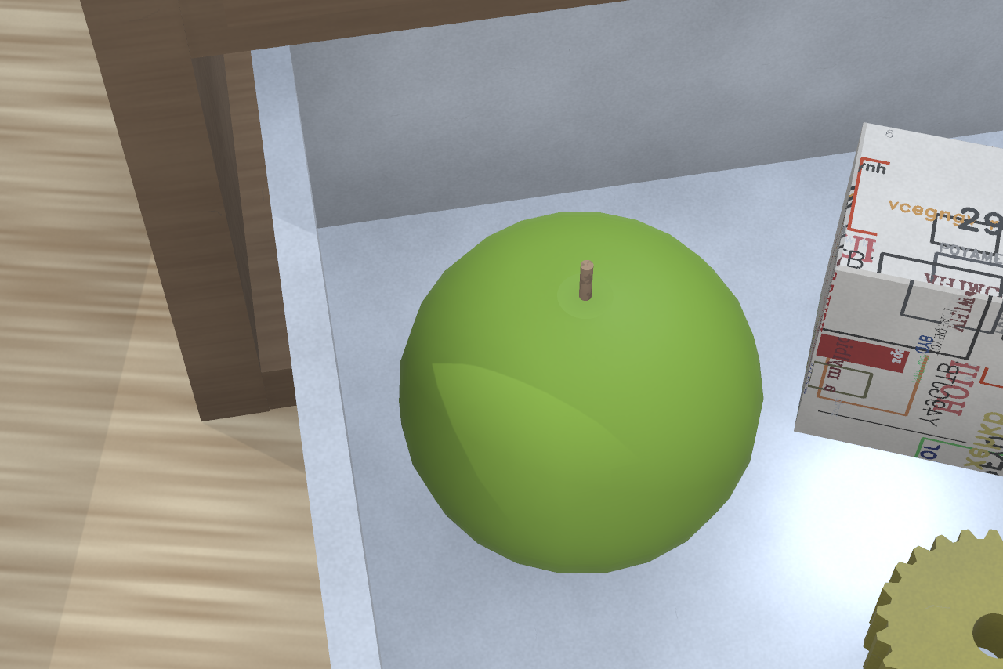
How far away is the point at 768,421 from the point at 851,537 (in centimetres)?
3.5

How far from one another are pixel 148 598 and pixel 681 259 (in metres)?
0.151

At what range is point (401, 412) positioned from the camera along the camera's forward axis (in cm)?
36.7

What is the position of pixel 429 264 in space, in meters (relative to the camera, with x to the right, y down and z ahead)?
(-0.018, -0.018, 0.437)

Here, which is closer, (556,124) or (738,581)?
(738,581)

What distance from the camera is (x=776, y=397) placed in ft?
1.361

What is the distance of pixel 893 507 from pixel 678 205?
0.098 metres

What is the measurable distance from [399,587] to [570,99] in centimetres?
12.4

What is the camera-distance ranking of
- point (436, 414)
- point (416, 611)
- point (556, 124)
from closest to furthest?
point (436, 414), point (416, 611), point (556, 124)

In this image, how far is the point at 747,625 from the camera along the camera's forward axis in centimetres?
38.2

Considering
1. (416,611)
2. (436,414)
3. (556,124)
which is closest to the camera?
(436,414)

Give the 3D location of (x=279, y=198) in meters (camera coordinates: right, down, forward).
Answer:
(-0.043, -0.027, 0.341)

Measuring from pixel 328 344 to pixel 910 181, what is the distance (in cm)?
13.1

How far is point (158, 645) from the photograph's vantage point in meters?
0.403

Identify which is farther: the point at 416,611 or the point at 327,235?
the point at 327,235

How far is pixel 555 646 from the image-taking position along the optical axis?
38.0cm

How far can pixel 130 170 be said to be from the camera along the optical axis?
354 mm

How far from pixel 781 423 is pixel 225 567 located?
0.445 ft

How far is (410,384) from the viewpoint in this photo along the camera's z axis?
359mm

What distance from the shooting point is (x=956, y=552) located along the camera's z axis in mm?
373

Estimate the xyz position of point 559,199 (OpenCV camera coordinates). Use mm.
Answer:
(15, -35, 449)

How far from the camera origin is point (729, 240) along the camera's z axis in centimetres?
44.1
